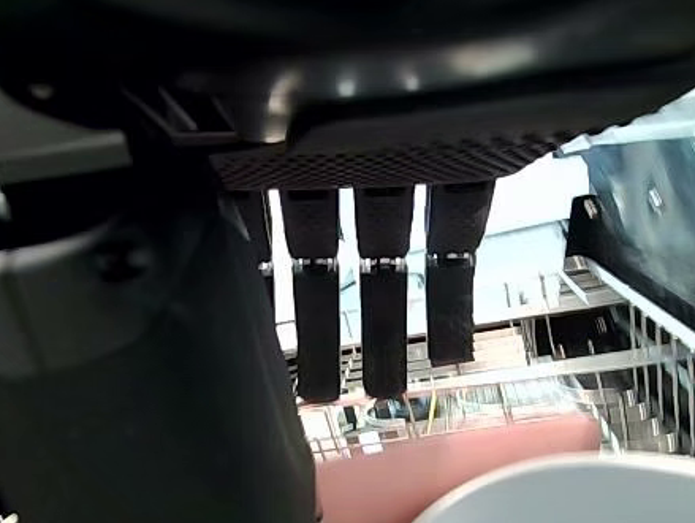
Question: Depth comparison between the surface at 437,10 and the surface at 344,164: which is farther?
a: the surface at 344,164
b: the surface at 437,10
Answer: a: the surface at 344,164

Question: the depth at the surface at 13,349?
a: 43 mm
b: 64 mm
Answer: a: 43 mm

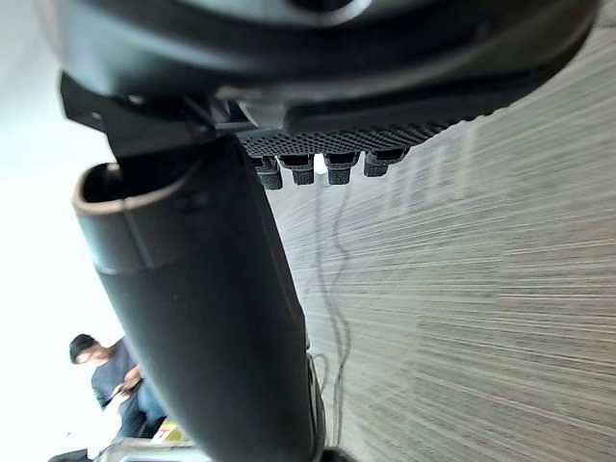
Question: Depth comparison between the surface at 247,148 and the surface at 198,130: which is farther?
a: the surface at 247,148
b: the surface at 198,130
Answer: a: the surface at 247,148

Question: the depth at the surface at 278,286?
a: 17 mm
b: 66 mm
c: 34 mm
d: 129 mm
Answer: b: 66 mm

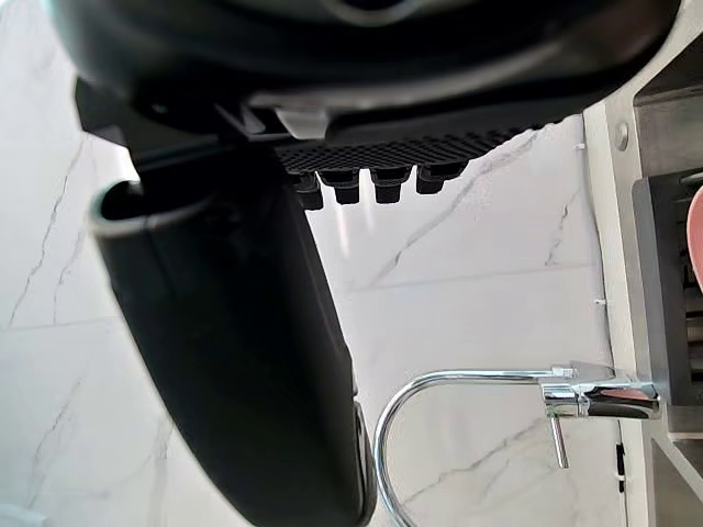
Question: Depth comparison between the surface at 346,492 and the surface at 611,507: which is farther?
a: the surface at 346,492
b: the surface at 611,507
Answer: b: the surface at 611,507

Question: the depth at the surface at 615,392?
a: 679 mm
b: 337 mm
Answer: b: 337 mm

